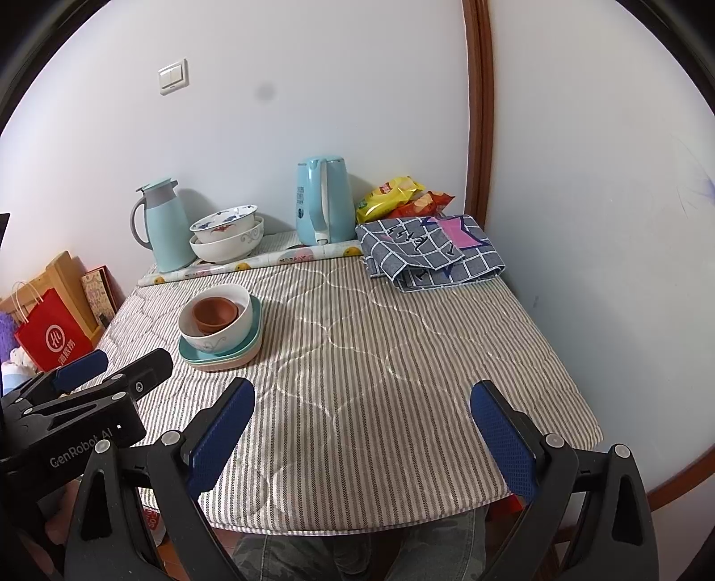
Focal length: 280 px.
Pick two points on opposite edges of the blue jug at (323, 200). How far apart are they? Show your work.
True size ≈ 12.6 cm
Opposite edges: (296, 202), (352, 198)
Size in the image = √((352 - 296)² + (202 - 198)²) = 56 px
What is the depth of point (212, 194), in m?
0.637
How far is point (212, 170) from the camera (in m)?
0.598
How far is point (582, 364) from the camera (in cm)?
40.8
